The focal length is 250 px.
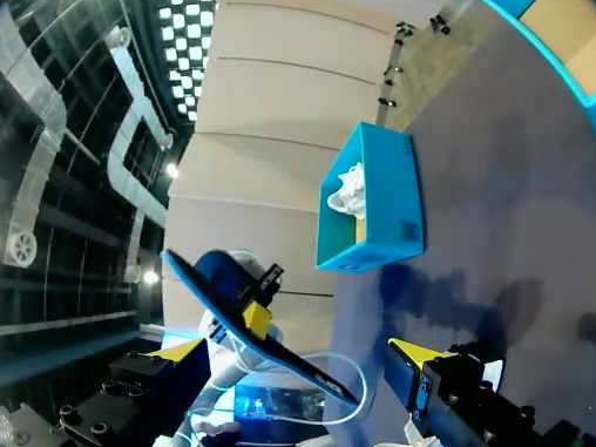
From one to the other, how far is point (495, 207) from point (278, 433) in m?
2.37

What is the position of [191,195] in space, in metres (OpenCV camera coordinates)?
(-0.837, -0.240, 1.829)

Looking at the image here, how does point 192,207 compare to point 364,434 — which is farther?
point 192,207

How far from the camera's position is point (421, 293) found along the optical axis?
1.459 feet

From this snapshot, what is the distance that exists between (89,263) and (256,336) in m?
5.18

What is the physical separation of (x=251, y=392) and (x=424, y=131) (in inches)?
92.72

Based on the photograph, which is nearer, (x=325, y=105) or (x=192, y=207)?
(x=192, y=207)

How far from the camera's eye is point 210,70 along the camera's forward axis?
1.98m

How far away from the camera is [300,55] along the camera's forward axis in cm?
200.6

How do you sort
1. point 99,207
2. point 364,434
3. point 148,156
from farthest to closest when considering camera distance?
point 148,156 > point 99,207 > point 364,434

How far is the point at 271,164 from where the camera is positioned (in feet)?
7.01

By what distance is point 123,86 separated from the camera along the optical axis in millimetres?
3313

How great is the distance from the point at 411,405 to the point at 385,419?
55.6cm

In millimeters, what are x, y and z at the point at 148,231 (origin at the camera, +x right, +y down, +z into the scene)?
(-3669, 105, 5287)

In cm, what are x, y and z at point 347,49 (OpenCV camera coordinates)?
(48.3, -175.1, 198.6)

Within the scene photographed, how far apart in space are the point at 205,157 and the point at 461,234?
6.879 ft

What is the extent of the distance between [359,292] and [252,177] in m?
1.52

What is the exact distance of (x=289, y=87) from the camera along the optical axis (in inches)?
84.21

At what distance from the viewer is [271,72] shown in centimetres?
206.3

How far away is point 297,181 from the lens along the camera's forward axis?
2097 mm

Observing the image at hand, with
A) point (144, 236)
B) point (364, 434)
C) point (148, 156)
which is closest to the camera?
point (364, 434)

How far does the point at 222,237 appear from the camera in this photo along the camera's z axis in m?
1.89
